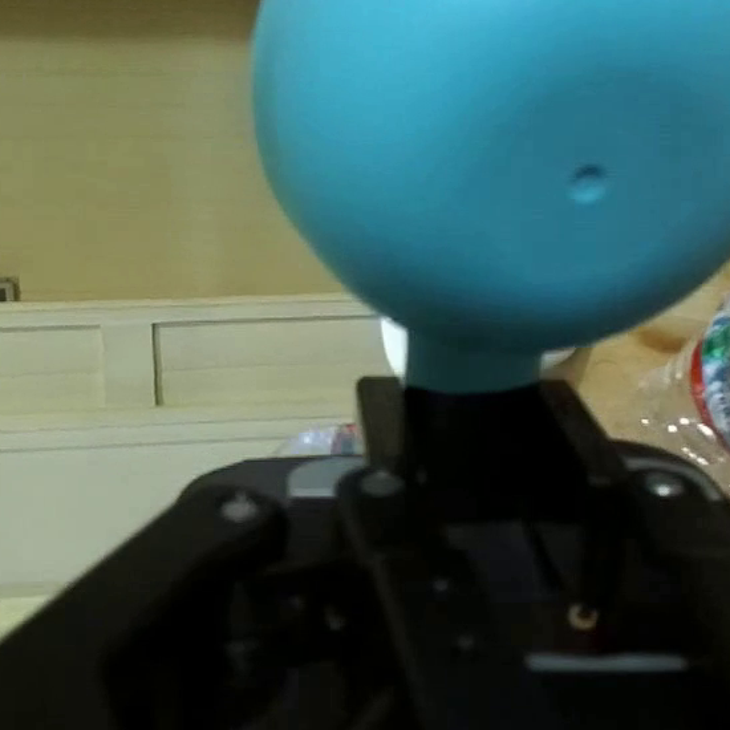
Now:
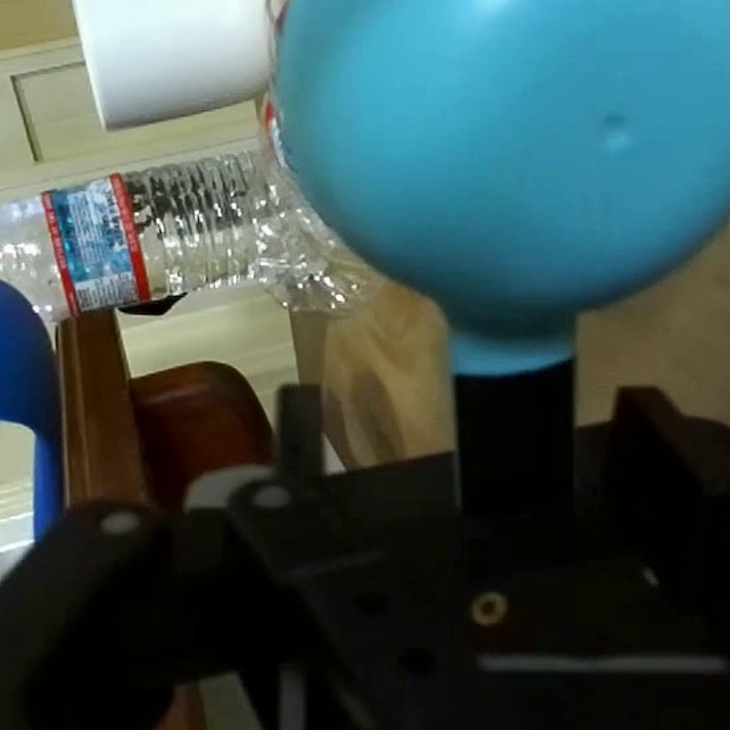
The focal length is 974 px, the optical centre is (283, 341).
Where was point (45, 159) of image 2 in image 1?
[166, 404]
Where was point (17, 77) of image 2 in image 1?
[158, 325]
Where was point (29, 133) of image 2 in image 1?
[157, 377]
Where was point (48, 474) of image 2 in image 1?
hidden
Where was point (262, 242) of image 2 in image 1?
hidden
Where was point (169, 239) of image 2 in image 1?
hidden
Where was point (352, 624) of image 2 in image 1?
on the gripper
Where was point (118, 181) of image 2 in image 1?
hidden
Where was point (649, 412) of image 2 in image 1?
on the gripper
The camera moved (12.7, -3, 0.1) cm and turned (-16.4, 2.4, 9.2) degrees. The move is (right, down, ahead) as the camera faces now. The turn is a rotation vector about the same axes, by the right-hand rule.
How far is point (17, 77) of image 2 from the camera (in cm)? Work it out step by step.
Match in image 1: (158, 325)
Lens distortion: small
Corrected for the turn = (158, 325) rotated by (16.4, -2.4, -9.2) degrees = (85, 62)
Parallax in x = 85 - 17 = 68 px
Pixels from centre = 85 - 283 = -198 px
Depth = (focal length * move right - pixels from centre * move ahead) / parallax = (974 * 12.7 - (-198) * 0.1) / 68 = (12369.8 - (-19.8)) / 68 = 12389.6 / 68 = 182.2 cm
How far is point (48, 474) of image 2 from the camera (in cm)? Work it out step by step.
Match in image 1: hidden, so can't triangulate
Depth: about 37.0 cm
